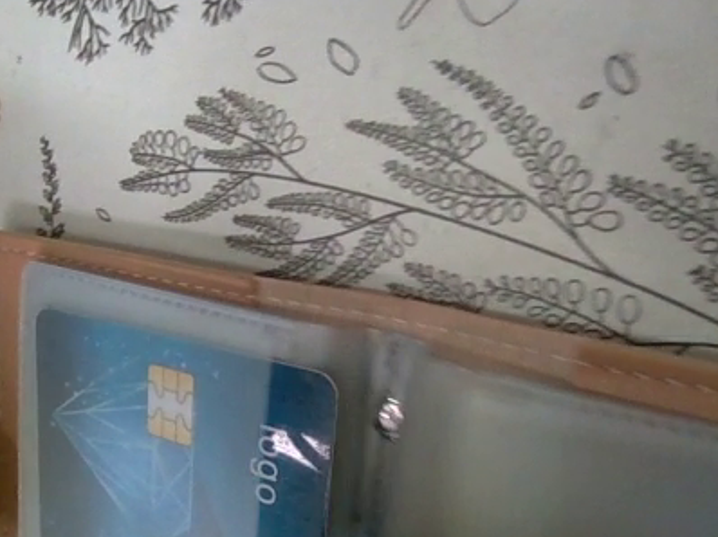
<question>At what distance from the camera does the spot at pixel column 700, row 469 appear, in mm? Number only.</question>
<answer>78</answer>
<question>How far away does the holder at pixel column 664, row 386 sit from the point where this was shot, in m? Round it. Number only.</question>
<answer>0.08</answer>
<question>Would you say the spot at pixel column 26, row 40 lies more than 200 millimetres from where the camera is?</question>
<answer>No</answer>
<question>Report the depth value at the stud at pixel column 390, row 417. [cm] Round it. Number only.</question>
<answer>9</answer>
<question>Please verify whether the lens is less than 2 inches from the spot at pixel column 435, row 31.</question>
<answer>No</answer>
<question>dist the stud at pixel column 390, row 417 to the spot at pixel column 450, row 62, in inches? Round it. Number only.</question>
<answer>2</answer>
